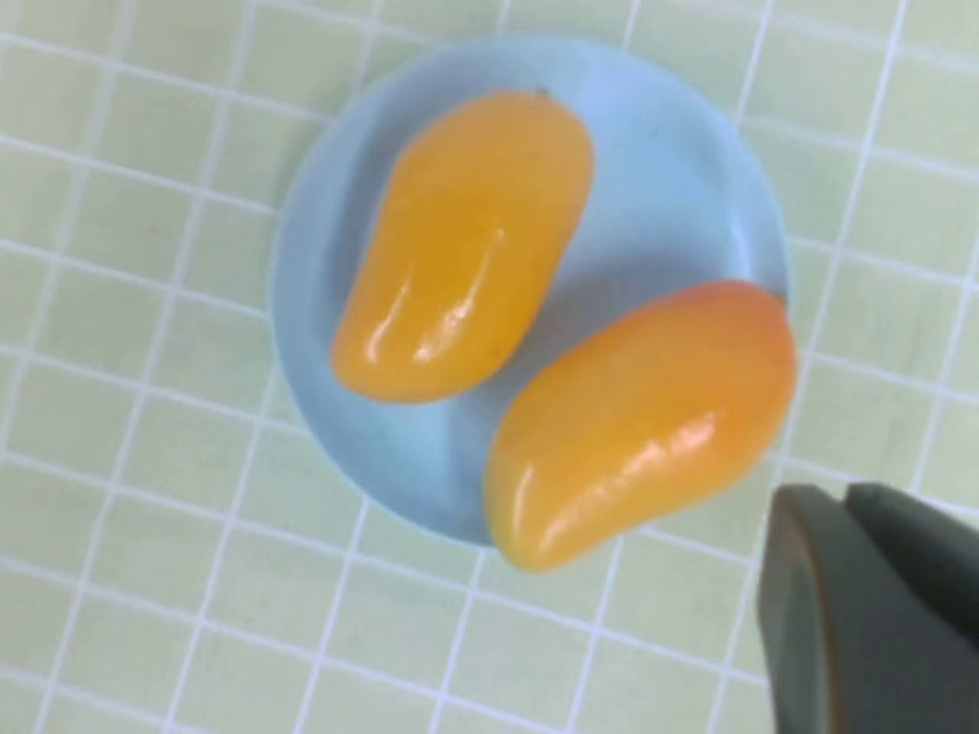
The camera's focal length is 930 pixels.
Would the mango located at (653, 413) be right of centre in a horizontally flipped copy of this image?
no
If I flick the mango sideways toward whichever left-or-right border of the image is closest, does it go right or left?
right
